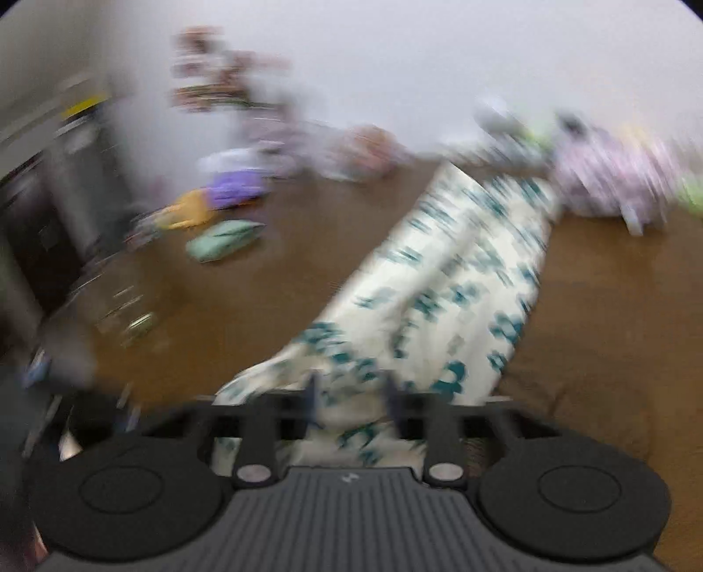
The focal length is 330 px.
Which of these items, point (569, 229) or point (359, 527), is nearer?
point (359, 527)

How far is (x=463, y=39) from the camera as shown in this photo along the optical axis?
19.14 inches

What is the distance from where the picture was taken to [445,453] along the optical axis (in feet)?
0.207

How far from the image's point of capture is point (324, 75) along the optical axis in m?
0.746

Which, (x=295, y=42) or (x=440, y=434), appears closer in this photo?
(x=440, y=434)

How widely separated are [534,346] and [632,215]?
24.9cm

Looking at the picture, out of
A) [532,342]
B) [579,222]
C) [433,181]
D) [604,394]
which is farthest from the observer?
[433,181]

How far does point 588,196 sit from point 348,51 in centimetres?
68.3

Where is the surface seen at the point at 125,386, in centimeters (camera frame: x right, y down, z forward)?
(-26.3, 9.8, 29.3)

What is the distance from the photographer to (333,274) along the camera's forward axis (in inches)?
14.45

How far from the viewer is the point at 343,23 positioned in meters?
0.608

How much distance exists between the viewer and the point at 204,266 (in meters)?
0.501

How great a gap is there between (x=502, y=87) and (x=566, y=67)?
14.6 centimetres

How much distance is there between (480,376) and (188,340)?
0.989ft

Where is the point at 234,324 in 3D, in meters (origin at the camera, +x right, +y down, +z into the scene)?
(-0.131, 0.027, 0.332)

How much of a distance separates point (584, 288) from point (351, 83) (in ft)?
2.491

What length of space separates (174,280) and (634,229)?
2.278 ft

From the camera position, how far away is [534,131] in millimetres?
518

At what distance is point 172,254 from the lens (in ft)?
2.016

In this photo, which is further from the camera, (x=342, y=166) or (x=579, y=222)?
(x=342, y=166)

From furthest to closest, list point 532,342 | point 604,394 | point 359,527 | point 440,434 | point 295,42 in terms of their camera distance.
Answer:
point 295,42
point 532,342
point 604,394
point 440,434
point 359,527

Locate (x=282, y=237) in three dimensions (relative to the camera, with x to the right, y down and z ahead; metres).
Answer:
(-0.120, -0.098, 0.504)

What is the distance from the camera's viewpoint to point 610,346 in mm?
191
